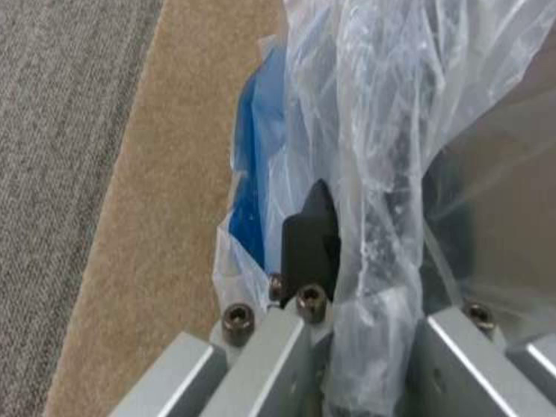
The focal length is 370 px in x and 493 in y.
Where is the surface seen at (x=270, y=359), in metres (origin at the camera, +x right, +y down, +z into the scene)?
(-0.001, 0.024, 0.078)

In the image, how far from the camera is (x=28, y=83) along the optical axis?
1.499ft

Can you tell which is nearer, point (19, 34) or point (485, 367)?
point (485, 367)

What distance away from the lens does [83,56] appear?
1.531ft

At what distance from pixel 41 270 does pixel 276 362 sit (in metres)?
0.393

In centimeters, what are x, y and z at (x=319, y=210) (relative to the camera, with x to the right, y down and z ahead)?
(1.5, 0.1, 13.1)

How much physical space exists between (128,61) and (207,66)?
0.331 ft

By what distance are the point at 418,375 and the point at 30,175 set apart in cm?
45.6

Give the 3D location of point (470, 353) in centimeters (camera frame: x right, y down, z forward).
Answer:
(4.1, 2.3, 7.4)

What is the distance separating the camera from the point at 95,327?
0.360 m

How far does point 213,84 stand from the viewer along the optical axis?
44.1cm

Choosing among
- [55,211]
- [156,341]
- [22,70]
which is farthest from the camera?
[22,70]

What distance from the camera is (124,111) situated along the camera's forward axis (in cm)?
43.9

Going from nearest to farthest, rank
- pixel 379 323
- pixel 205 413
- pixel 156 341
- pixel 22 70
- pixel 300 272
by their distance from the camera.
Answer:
pixel 205 413, pixel 379 323, pixel 300 272, pixel 156 341, pixel 22 70

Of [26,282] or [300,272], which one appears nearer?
[300,272]

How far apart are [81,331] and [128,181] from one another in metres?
0.123

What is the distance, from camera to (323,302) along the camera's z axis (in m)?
0.097

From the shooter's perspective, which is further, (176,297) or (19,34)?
(19,34)

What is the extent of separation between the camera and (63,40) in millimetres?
475

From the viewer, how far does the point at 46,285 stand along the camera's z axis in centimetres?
38.0

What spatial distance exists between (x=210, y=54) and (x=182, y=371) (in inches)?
16.48

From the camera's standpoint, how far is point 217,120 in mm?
426

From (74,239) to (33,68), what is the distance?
0.626 ft
